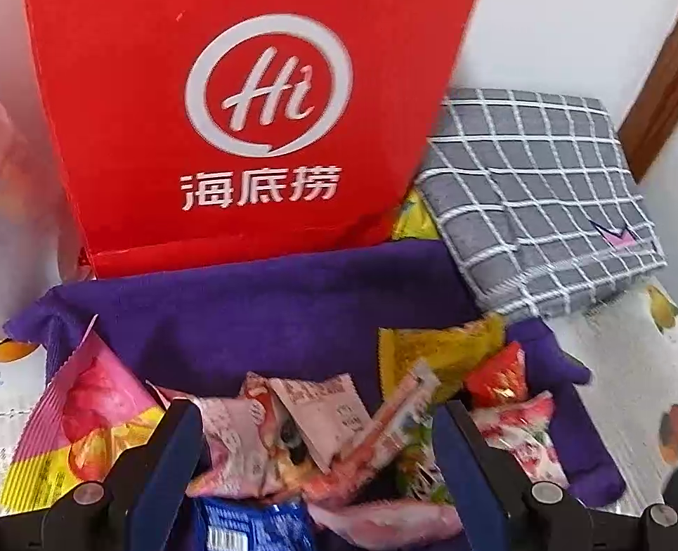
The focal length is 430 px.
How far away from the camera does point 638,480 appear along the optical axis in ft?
0.865

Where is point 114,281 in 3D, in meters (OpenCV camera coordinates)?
(-0.142, 0.003, 0.247)

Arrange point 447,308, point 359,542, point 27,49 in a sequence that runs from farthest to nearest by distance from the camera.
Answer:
1. point 447,308
2. point 27,49
3. point 359,542

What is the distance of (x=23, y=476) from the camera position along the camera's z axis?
126mm

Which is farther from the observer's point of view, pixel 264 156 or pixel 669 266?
pixel 669 266

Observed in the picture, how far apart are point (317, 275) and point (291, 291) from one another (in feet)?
0.070

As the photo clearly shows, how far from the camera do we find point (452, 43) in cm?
21.7

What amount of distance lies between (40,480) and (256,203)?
196mm

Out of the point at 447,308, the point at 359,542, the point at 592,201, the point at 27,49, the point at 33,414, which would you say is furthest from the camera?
the point at 592,201

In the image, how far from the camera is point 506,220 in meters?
0.334

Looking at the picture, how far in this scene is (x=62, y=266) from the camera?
0.256m

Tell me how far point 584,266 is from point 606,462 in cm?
17.3

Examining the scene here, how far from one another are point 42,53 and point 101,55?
1.11 inches

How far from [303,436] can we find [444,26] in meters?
0.231

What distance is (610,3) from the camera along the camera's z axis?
347 mm

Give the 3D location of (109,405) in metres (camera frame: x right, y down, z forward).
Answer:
(-0.108, 0.061, 0.177)

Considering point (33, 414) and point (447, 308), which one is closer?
point (33, 414)

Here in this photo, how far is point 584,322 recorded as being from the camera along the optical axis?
14.36 inches

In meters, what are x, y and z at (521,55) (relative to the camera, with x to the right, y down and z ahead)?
(0.194, -0.232, 0.384)

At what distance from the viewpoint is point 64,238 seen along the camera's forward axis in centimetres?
25.6

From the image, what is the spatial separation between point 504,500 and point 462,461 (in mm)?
20

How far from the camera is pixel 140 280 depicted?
0.254m
